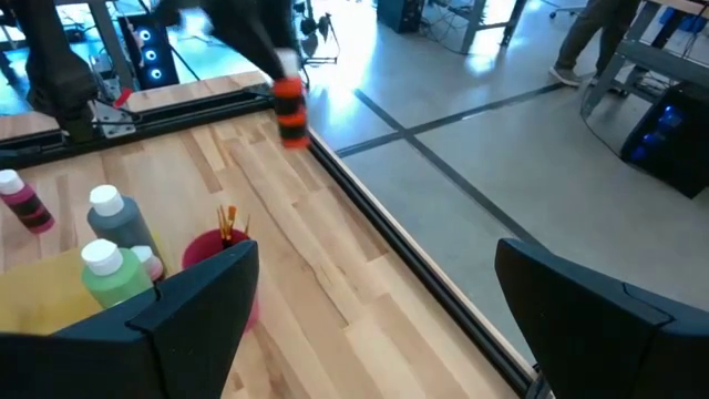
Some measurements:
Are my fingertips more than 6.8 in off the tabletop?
Yes

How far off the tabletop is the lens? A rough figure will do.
It's 18 in up.

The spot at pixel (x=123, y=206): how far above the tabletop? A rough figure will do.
It's 6 in up.

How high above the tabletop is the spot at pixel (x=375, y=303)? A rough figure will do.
Its height is 0 in.

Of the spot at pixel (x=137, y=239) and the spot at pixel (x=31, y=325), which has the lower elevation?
The spot at pixel (x=31, y=325) is lower.

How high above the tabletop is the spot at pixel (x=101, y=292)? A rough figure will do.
Its height is 5 in.

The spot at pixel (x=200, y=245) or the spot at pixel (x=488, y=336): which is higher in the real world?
The spot at pixel (x=200, y=245) is higher.

